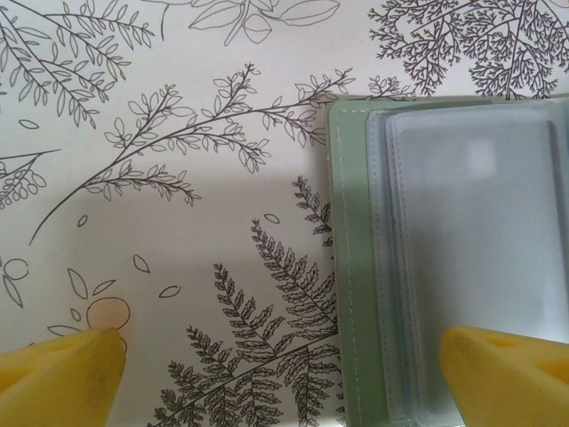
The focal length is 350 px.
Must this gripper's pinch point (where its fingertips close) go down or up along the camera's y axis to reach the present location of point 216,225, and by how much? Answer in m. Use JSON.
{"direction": "up", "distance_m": 0.031}

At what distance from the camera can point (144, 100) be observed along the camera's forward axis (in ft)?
0.36

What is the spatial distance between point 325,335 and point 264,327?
0.065ft

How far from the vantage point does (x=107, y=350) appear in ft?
0.27

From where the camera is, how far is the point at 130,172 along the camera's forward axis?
0.11 metres

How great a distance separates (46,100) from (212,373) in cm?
9.9

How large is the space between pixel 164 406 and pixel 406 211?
0.314ft

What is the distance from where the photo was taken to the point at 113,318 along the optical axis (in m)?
0.10

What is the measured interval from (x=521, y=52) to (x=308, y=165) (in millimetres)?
88

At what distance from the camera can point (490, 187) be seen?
0.11m

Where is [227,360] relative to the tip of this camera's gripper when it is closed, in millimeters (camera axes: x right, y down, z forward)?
(-21, 12, 14)

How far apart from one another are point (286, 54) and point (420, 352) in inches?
4.12

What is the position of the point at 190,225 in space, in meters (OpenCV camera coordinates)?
(-0.030, 0.004, 0.109)

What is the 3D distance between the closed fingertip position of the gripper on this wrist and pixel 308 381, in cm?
2.5

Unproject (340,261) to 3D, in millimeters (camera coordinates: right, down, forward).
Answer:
(17, 15, 110)

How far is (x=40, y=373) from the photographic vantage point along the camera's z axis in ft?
0.20

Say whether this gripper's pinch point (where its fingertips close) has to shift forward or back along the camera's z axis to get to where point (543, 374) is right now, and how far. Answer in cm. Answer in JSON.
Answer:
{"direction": "back", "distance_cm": 2.9}

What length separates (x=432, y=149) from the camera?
0.353ft

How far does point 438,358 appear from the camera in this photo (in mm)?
107

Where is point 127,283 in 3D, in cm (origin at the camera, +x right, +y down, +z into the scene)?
(-4.9, 2.1, 10.6)

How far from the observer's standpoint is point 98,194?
10.6 cm

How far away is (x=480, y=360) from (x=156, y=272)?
0.299 ft
